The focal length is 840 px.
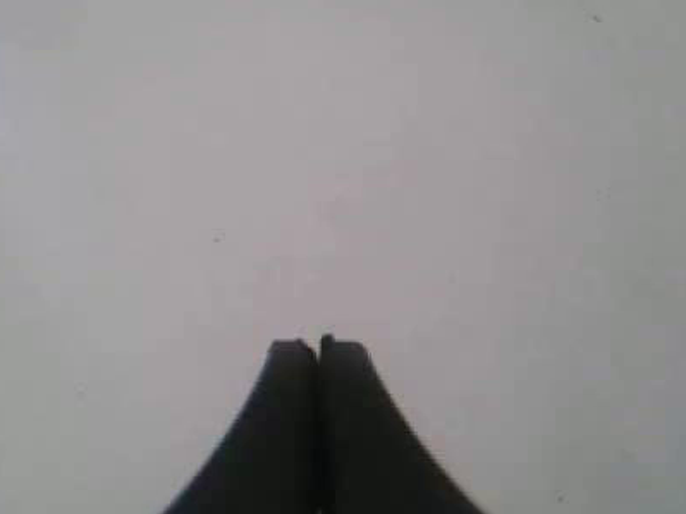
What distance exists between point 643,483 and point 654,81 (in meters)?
0.180

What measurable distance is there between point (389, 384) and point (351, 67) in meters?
0.178

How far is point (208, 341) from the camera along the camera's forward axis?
0.284 metres

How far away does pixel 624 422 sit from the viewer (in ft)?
0.792

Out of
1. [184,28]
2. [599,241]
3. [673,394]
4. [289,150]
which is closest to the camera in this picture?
[673,394]

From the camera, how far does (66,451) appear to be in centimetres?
26.2

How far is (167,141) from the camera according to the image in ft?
1.206

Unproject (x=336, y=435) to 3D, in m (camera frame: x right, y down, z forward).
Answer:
(-0.001, 0.019, 0.092)

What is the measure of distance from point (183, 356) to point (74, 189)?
0.113 metres

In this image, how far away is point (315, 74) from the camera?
1.271 ft

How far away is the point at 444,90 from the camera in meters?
0.363

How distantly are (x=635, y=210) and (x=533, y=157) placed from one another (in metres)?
0.044

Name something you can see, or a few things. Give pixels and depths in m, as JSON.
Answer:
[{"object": "plain white table", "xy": [188, 112], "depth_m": 0.381}]

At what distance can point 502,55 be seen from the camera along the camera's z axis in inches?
14.71

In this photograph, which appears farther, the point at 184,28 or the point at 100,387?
the point at 184,28

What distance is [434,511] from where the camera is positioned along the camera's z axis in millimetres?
79

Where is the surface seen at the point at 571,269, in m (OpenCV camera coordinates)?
(0.074, 0.004, 0.282)

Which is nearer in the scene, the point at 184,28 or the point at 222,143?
the point at 222,143
